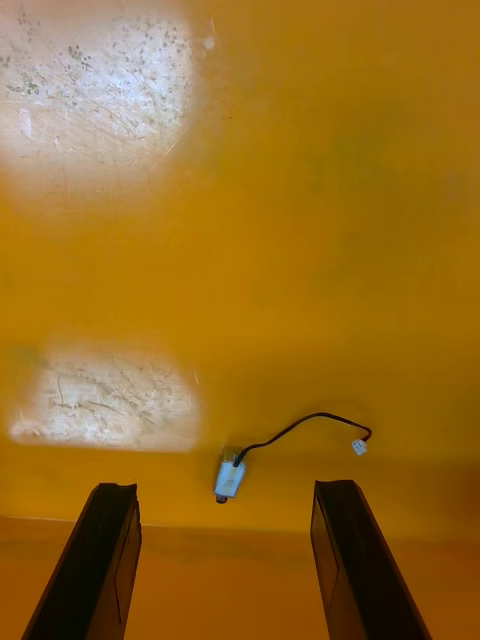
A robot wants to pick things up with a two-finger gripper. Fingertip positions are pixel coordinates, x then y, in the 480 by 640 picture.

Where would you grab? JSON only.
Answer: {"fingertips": [[195, 459], [263, 477]]}

